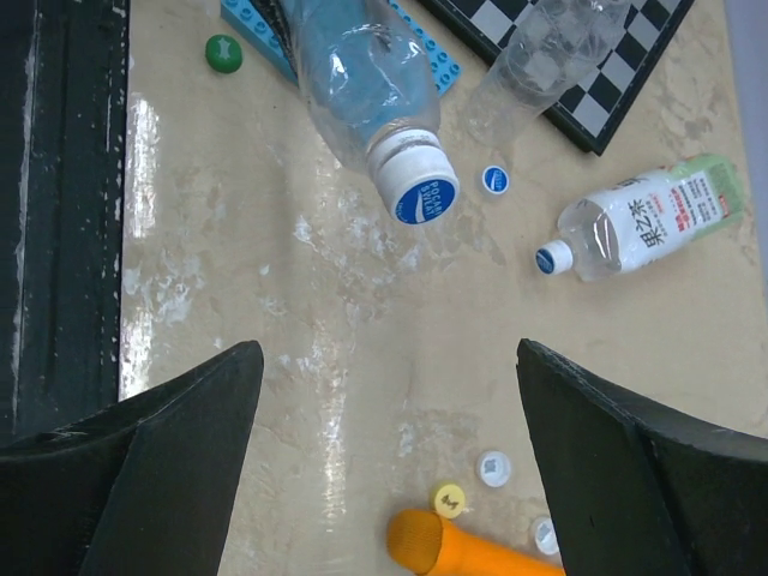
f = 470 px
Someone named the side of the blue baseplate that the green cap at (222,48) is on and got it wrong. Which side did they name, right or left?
right
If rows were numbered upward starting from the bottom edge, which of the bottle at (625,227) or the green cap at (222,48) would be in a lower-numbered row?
the bottle
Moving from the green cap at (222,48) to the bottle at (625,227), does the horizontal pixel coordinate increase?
yes
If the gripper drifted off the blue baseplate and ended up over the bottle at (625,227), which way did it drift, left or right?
right
